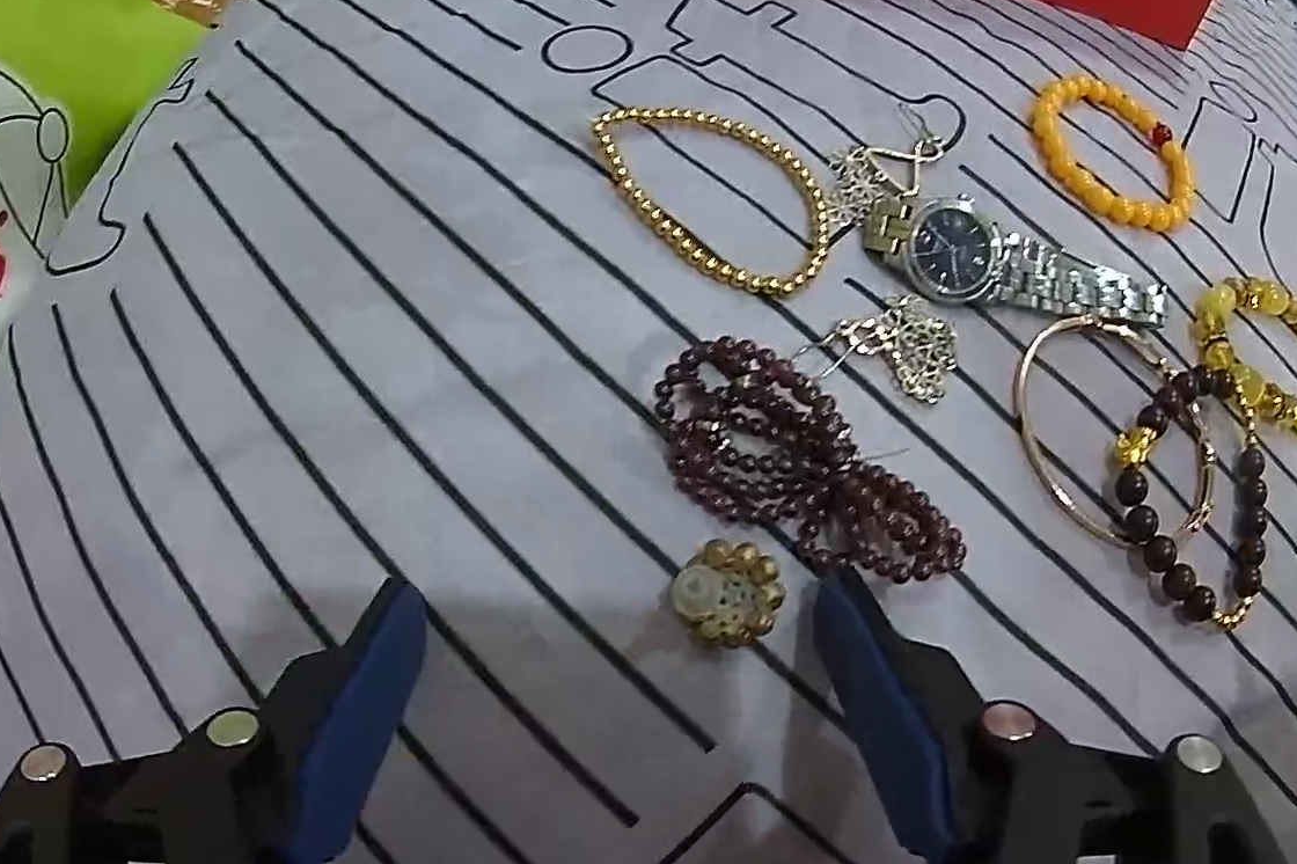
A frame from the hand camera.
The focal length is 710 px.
> Suppose the blue dial gets nudged to the right in the picture; would it end up more centred?
No
> Suppose the right side of the image were blacked out. Would the blue dial be hidden?
Yes
